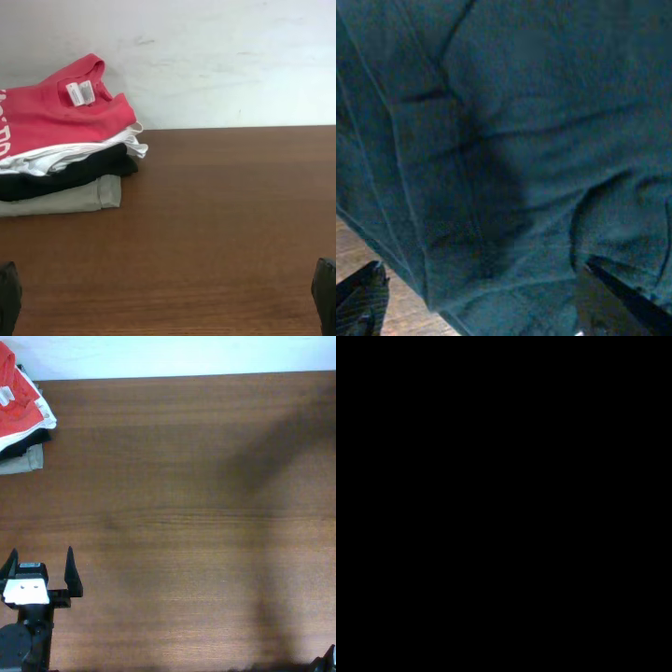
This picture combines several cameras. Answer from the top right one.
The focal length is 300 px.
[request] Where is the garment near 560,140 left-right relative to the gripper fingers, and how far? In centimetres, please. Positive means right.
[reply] +4
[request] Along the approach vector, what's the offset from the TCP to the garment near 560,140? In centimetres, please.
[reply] 6
